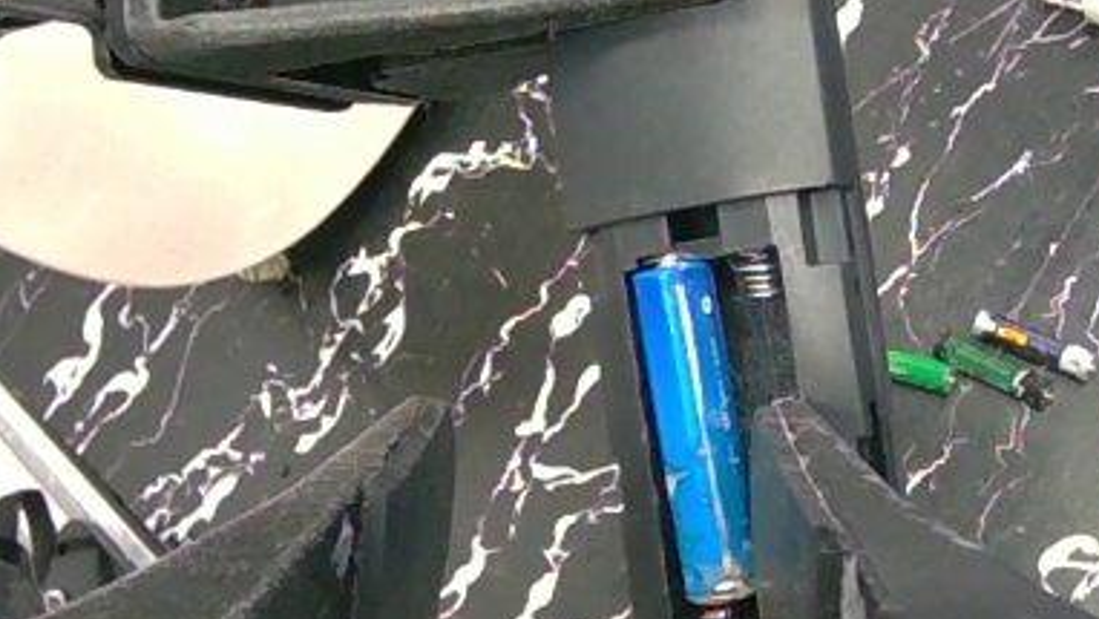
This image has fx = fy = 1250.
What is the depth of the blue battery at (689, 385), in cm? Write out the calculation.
True size: about 4.2 cm
Opposite edges: (667, 257), (728, 603)
Size in the image = sqrt((728 - 667)^2 + (603 - 257)^2) = 351 px
Distance = focal length * true size / size in the image = 1250 * 4.2 / 351 = 15.0 cm
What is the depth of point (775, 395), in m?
0.152
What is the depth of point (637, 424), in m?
0.157
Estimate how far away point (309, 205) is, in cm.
55.1
